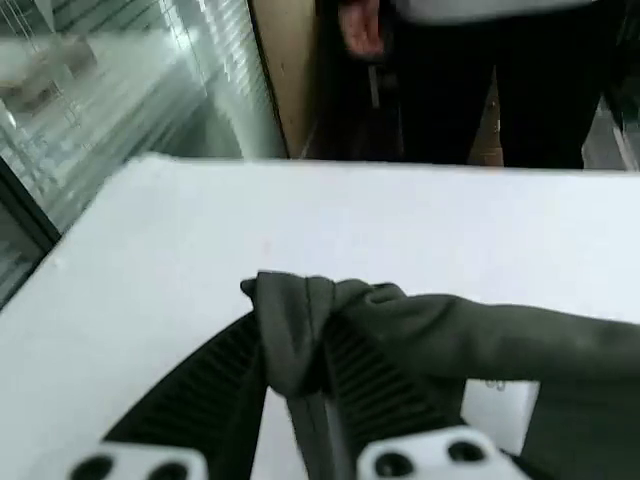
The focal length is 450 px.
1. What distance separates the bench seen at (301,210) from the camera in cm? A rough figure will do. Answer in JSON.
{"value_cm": 55}
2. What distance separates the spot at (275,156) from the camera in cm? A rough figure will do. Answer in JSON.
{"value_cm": 159}
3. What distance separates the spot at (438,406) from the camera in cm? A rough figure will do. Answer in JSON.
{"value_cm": 9}
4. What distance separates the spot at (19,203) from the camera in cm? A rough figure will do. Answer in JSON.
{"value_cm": 66}
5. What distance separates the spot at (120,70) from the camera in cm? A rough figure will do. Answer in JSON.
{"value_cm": 89}
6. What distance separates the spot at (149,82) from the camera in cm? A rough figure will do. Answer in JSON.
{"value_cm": 97}
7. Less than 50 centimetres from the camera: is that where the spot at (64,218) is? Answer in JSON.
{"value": false}
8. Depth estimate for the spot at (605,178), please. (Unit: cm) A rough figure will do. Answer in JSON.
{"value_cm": 52}
